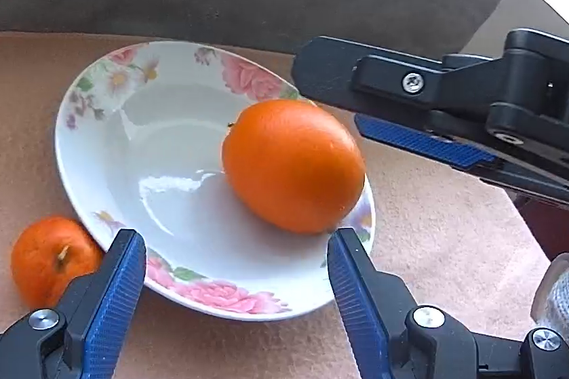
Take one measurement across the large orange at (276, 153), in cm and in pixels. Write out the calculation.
True size ≈ 7.1 cm
Endpoints: (233, 124), (354, 205)
Apparent size = √((354 − 233)² + (205 − 124)²) = 146 px
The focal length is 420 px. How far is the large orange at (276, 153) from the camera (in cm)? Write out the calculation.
Distance = focal length × true size ÷ apparent size = 420 × 7.1 ÷ 146 = 20.4 cm
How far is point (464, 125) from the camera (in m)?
0.08
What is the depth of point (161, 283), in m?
0.15
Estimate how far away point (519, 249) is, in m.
0.31
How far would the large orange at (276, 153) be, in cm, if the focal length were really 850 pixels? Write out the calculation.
Distance = focal length × true size ÷ apparent size = 850 × 7.1 ÷ 146 = 41.3 cm
